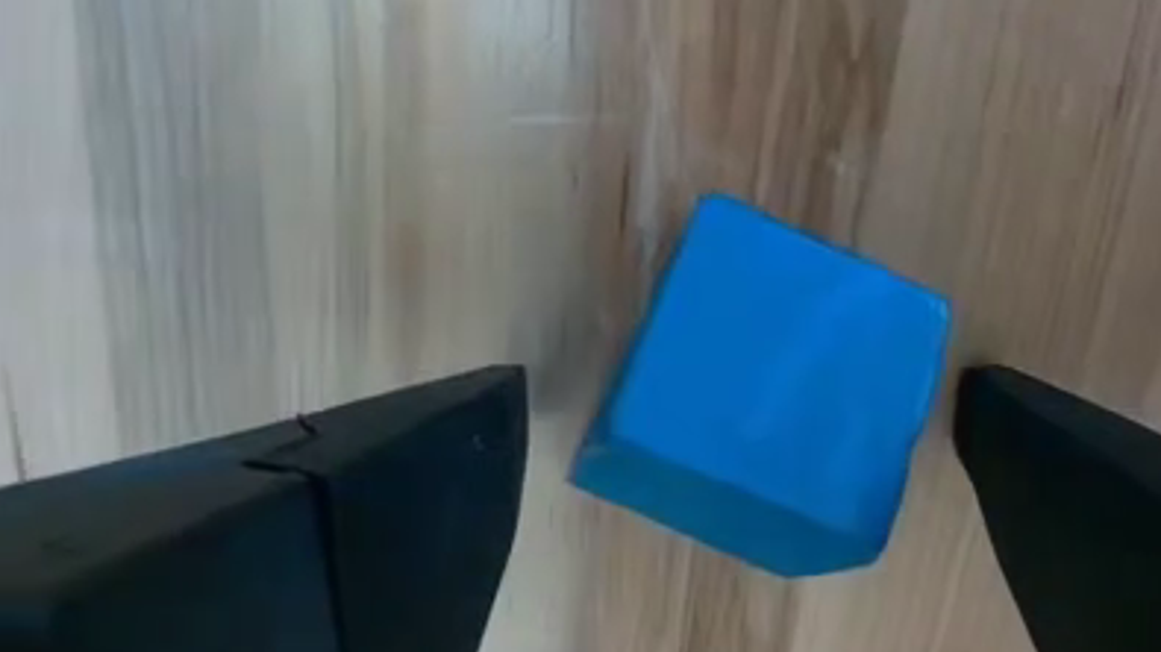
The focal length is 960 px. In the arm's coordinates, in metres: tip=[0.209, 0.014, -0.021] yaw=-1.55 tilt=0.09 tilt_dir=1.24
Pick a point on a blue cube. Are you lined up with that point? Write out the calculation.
Blue cube: at (768, 389)
Spot straight below the gripper: (750, 411)
Offset right in the picture ≈ 0.002 m
Offset up in the picture ≈ 0.013 m
Picture right, in the arm's axes = (cos(yaw), sin(yaw)) = (cos(-1.55), sin(-1.55)) = (0.021, -1.000)
Picture up, in the arm's axes = (-sin(yaw), cos(yaw)) = (1.000, 0.021)
Move = offset right × picture right + offset up × picture up = 0.002 × (0.021, -1.000) + 0.013 × (1.000, 0.021) = (0.013, -0.002) m
Target = tip + move = (0.209, 0.014) + (0.013, -0.002) = (0.222, 0.012) m
Length of the move = √(0.013² + (-0.002)²) = 0.013 m
Lined up (within 0.02 m)? 0.013 < 0.02, so yes
